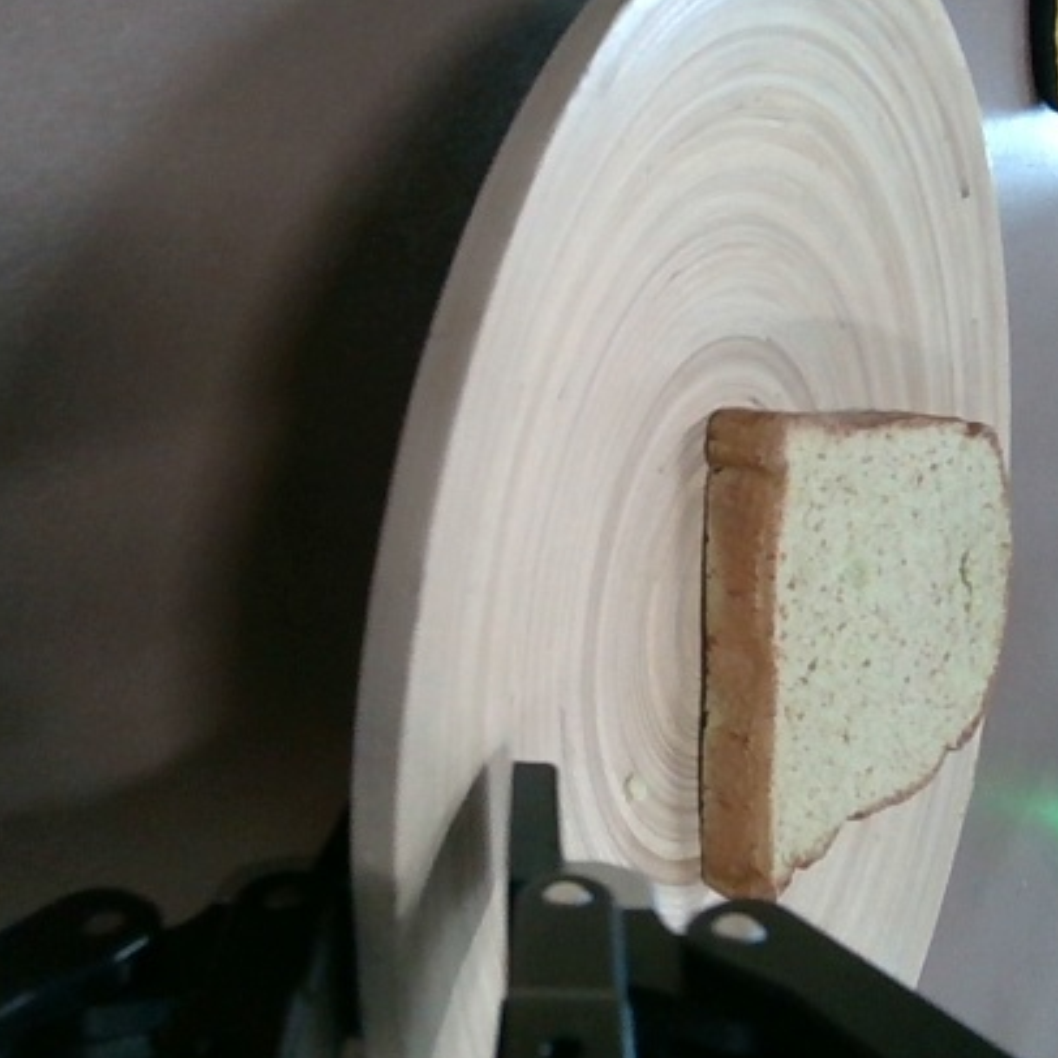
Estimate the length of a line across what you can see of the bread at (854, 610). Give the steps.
True span ≈ 10.8 cm
Opposite edges: (851, 819), (858, 412)
Span in the image = √((858 − 851)² + (819 − 412)²) = 407 px
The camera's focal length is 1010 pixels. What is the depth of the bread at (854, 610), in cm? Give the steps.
Depth = focal length × true span ÷ span in the image = 1010 × 10.8 ÷ 407 = 26.8 cm
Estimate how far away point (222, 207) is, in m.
0.152
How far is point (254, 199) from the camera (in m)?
0.156
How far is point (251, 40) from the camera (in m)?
0.153
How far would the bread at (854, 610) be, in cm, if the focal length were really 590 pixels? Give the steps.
Depth = focal length × true span ÷ span in the image = 590 × 10.8 ÷ 407 = 15.7 cm
